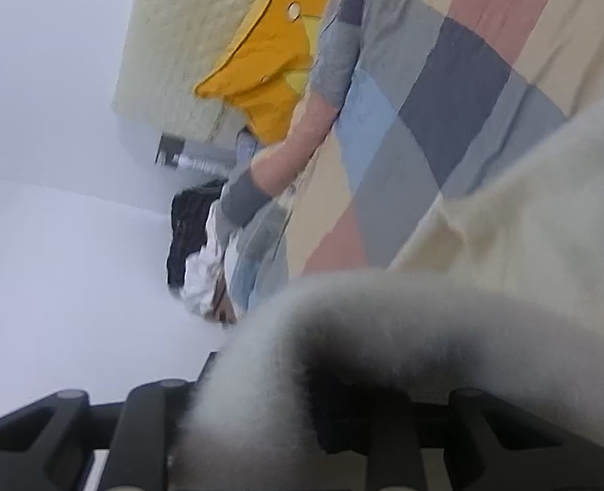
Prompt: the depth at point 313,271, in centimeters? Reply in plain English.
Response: Point 313,271 sits 82.1 cm from the camera.

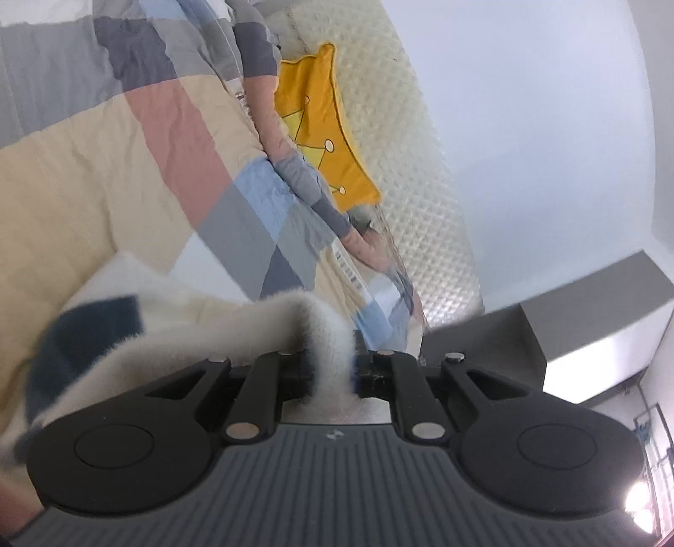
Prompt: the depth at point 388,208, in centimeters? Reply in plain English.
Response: Point 388,208 sits 137.4 cm from the camera.

